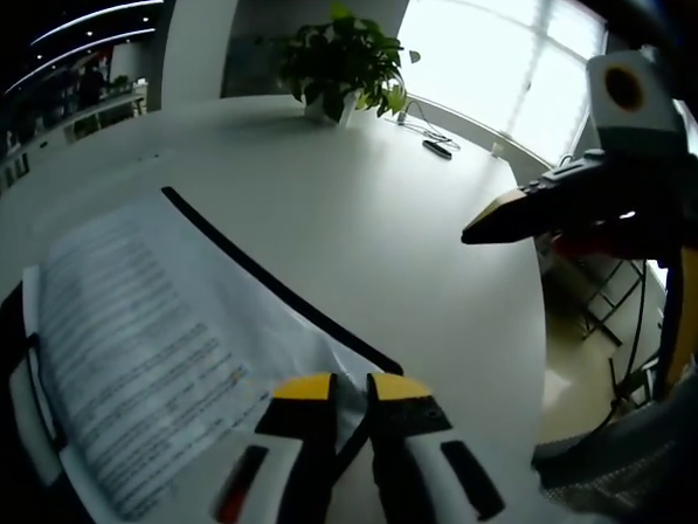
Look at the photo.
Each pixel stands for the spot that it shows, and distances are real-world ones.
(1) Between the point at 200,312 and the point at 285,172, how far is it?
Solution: 0.238 metres
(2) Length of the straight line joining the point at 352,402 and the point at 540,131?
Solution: 2.321 metres
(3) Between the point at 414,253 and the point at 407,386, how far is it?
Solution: 0.171 metres
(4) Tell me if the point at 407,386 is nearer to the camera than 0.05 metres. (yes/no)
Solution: no
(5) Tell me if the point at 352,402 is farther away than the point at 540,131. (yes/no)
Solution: no
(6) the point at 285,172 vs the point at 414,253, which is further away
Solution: the point at 285,172
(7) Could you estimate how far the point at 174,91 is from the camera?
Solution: 1.513 metres
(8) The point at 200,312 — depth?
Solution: 0.129 metres
